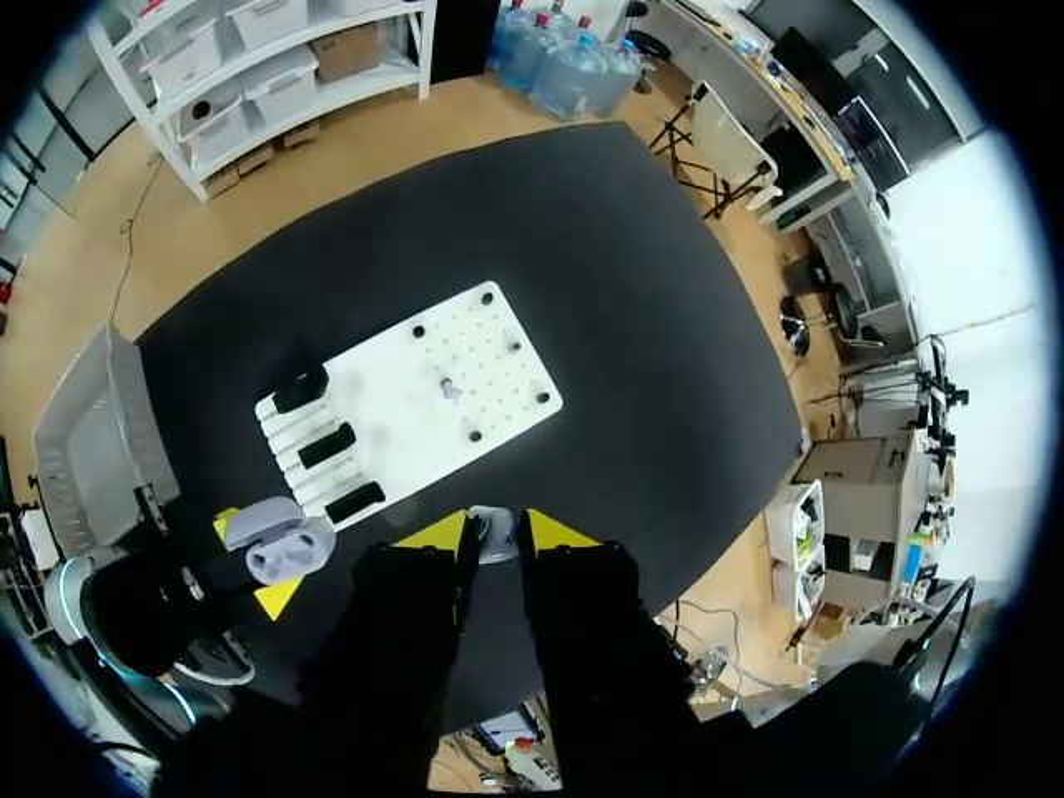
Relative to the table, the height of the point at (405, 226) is 0.0 cm.
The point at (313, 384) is 3.4 cm above the table.
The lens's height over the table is 35.9 cm.
